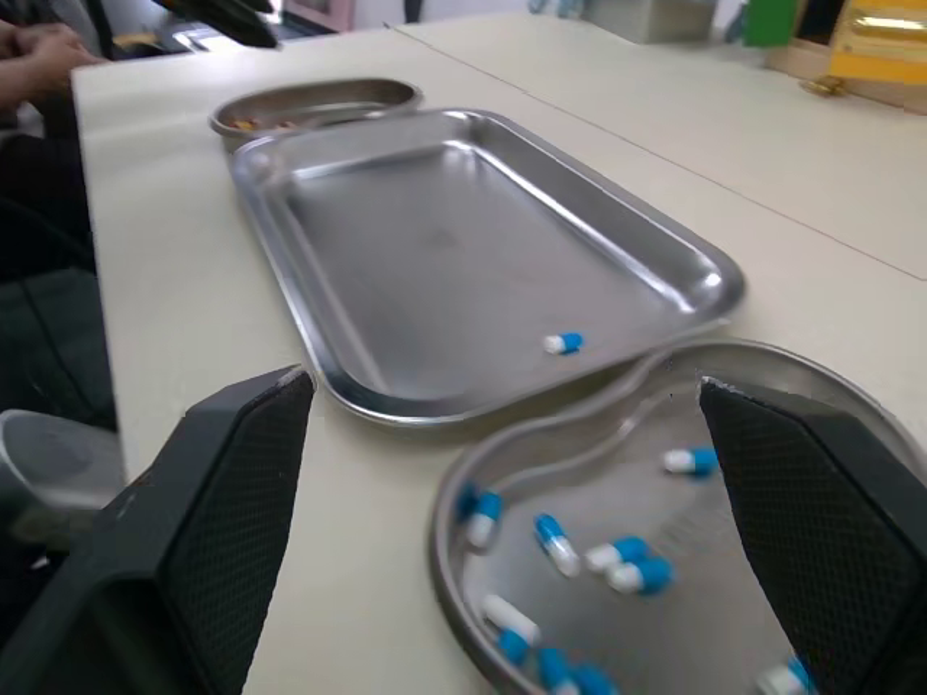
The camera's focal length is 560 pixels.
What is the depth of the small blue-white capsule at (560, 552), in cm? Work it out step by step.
Actual size ≈ 2.2 cm
Opposite edges: (538, 515), (574, 575)
Size in pixels = sqrt((574 - 538)^2 + (575 - 515)^2) = 70 px
Distance from the camera = focal length * actual size / size in pixels = 560 * 2.2 / 70 = 17.6 cm
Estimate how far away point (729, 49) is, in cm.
68.0
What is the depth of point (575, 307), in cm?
29.5
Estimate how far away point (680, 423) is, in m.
0.227
